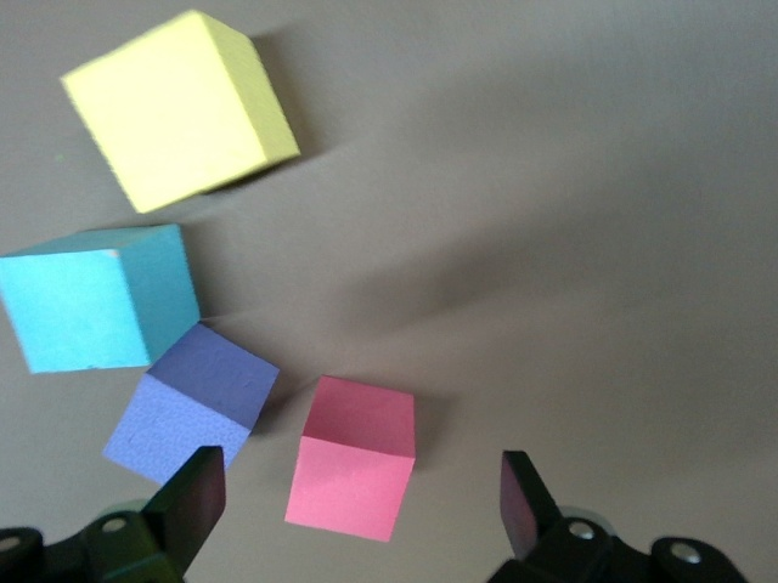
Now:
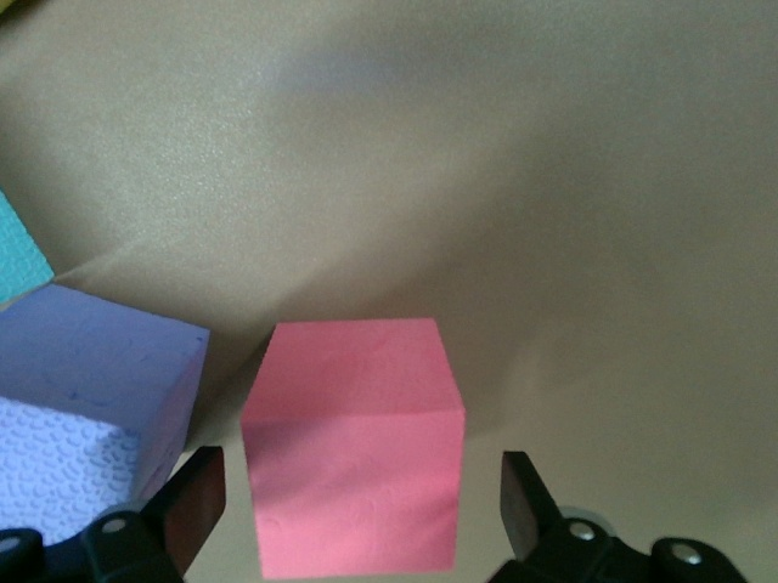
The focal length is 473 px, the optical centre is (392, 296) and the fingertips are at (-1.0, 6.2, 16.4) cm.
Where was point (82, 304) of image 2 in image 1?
[214, 340]
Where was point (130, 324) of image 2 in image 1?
[240, 359]
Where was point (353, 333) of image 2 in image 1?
[365, 394]
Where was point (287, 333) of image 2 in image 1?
[327, 384]
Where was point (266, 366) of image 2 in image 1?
[314, 406]
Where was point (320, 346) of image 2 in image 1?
[345, 399]
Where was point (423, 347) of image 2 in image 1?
[402, 414]
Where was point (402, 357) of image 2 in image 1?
[390, 418]
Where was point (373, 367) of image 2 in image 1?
[373, 421]
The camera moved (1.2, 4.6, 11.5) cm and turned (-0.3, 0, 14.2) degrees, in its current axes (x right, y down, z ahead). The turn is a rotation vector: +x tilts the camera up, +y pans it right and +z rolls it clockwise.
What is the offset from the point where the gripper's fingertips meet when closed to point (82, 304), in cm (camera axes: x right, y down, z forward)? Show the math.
Same point in image 1: (214, 340)
Lens distortion: small
With the camera's turn undone = (214, 340) rotated by (0.3, 0, -14.2) degrees = (230, 380)
Parallax in x = 230 - 82 = 148 px
Pixels from centre = 230 - 392 = -162 px
Depth = (focal length * move right - pixels from centre * move ahead) / parallax = (473 * 1.2 - (-162) * 11.5) / 148 = (567.6 - (-1863)) / 148 = 2430.6 / 148 = 16.4 cm
Right of the camera ≈ -10.9 cm
Down from the camera ≈ 0.3 cm
From the fingertips = (right, down, depth) - fingertips = (-10.9, 0.3, 16.4) - (-1.0, 6.2, 16.4) = (-9.9, -5.9, 0.0) cm
Is that point where the fingertips would close? no
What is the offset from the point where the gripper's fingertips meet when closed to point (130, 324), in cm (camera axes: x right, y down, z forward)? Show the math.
Same point in image 1: (240, 359)
Lens distortion: small
With the camera's turn undone = (240, 359) rotated by (0.3, 0, -14.2) degrees = (260, 392)
Parallax in x = 260 - 130 = 130 px
Pixels from centre = 260 - 392 = -132 px
Depth = (focal length * move right - pixels from centre * move ahead) / parallax = (473 * 1.2 - (-132) * 11.5) / 130 = (567.6 - (-1518)) / 130 = 2085.6 / 130 = 16.0 cm
Right of the camera = (x - centre x) * depth / focal length = (130 - 392) * 16.0 / 473 = -8.9 cm
Down from the camera = (y - centre y) * depth / focal length = (324 - 296) * 16.0 / 473 = 0.9 cm
From the fingertips = (right, down, depth) - fingertips = (-8.9, 0.9, 16.0) - (-1.0, 6.2, 16.4) = (-7.9, -5.3, -0.4) cm
Is that point where the fingertips would close? no
